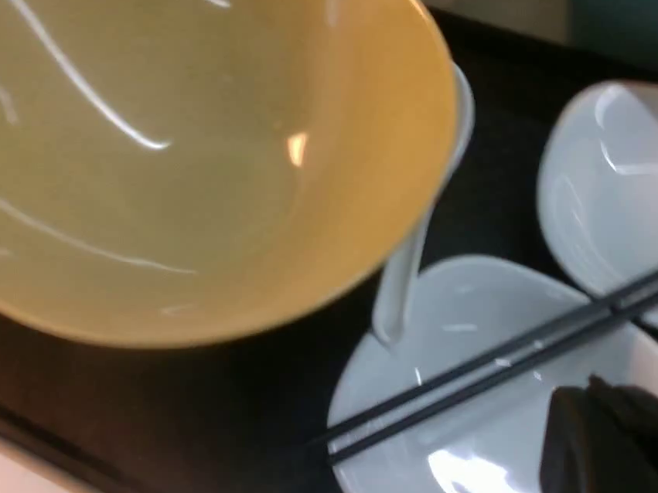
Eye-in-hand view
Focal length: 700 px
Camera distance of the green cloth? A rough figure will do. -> not in view
